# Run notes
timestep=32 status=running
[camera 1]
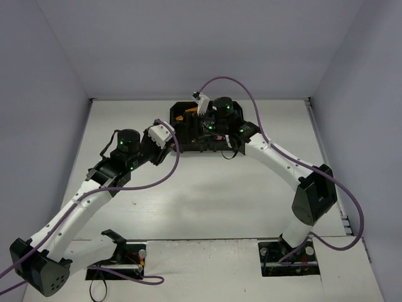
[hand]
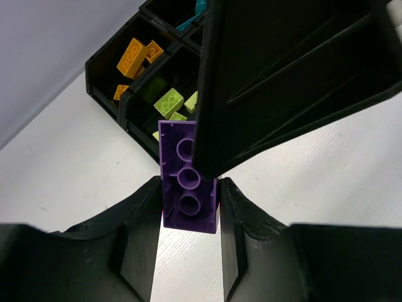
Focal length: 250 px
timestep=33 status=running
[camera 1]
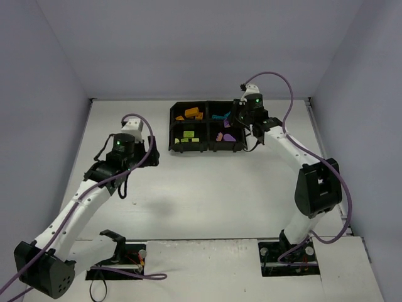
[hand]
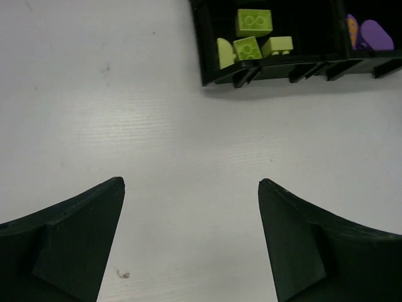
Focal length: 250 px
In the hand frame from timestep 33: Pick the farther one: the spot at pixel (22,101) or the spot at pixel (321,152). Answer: the spot at pixel (321,152)
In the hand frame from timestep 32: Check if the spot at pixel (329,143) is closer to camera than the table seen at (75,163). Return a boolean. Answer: true
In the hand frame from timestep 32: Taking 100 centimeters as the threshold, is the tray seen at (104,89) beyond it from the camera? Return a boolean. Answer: false
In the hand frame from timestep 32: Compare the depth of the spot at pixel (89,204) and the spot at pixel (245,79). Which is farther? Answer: the spot at pixel (89,204)
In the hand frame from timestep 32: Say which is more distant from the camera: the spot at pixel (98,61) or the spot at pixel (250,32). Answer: the spot at pixel (98,61)
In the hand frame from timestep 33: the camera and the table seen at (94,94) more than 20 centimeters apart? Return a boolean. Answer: true
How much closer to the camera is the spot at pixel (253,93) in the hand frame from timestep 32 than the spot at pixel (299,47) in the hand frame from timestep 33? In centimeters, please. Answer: 29.4 centimeters
